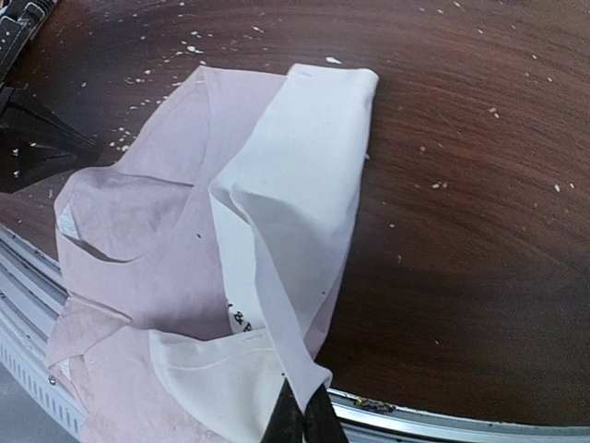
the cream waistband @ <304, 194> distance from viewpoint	6.1 inches
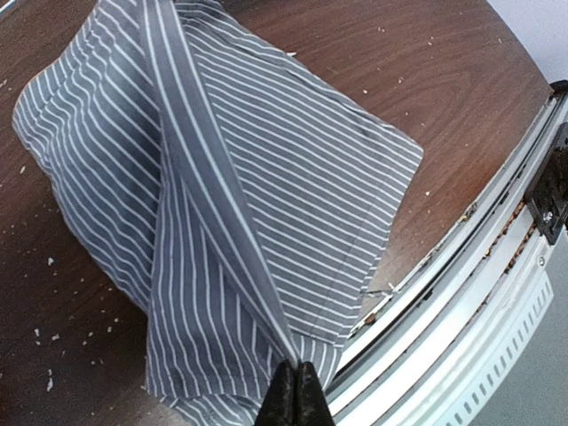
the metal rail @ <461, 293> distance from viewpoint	8.3 inches
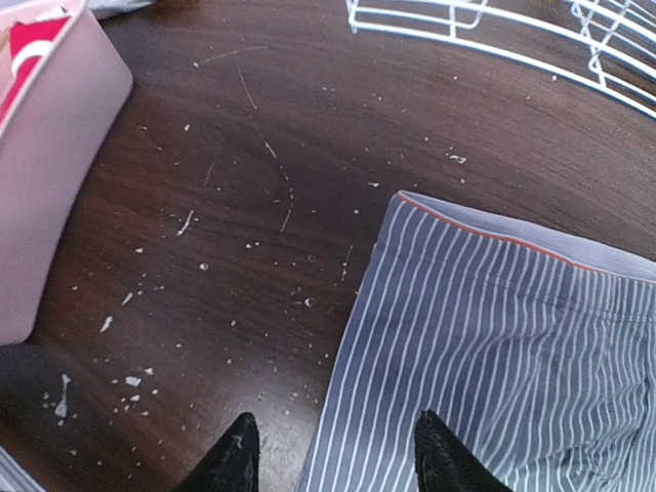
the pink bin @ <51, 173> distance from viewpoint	6.3 inches
